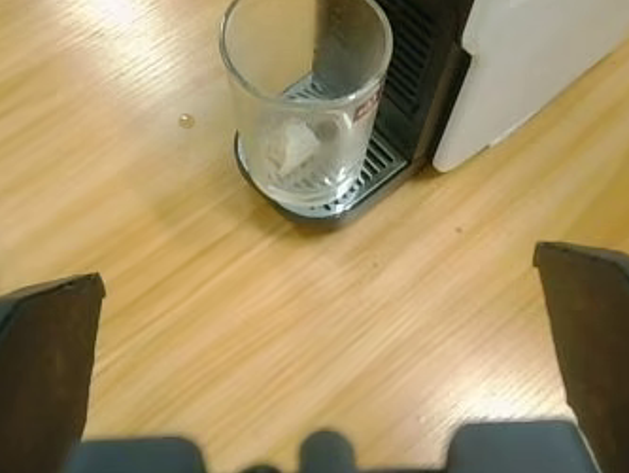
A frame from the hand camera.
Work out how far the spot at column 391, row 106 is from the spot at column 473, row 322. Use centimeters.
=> About 12.5 centimeters
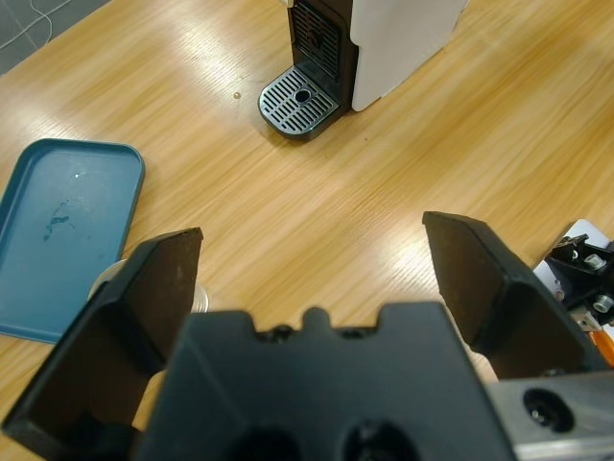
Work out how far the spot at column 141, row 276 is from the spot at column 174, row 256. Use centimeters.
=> About 2.0 centimeters
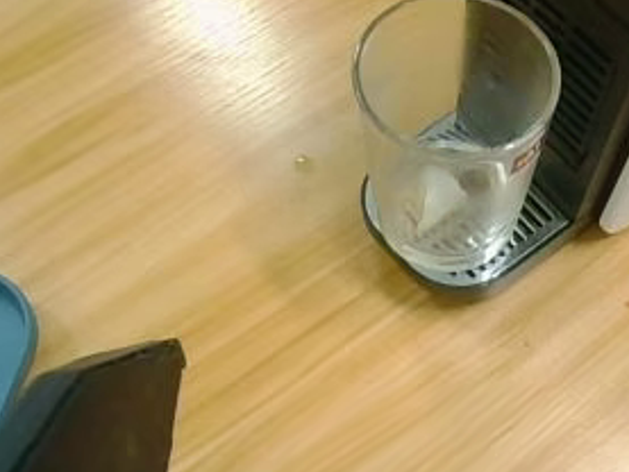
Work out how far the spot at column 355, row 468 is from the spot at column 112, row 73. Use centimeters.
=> About 25.2 centimeters
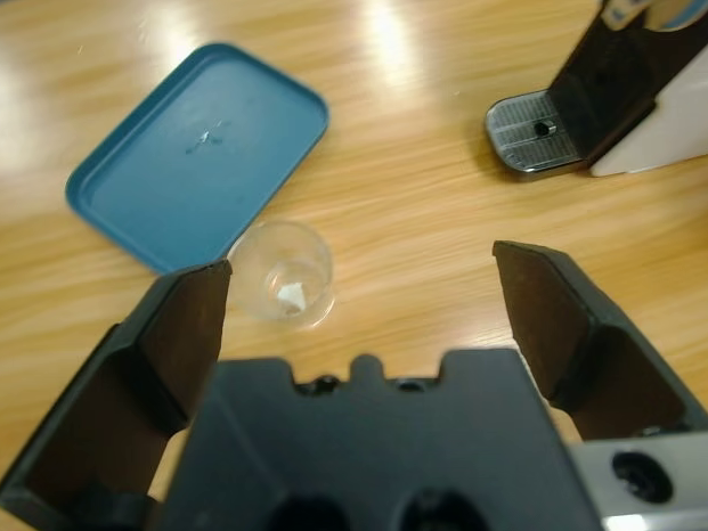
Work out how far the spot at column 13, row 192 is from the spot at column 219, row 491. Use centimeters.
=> About 45.0 centimeters
